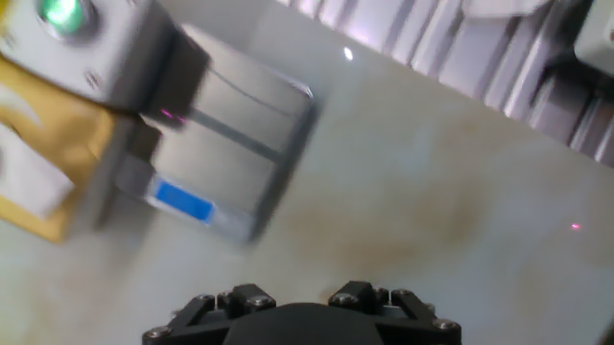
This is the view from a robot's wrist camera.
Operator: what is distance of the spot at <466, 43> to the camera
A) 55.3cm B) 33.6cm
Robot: B
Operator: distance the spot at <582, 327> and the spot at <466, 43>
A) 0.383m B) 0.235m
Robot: B
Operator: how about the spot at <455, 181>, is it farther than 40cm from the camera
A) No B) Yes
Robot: A
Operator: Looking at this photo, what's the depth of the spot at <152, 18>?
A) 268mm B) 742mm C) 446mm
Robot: A
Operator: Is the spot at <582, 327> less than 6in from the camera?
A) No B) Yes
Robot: A
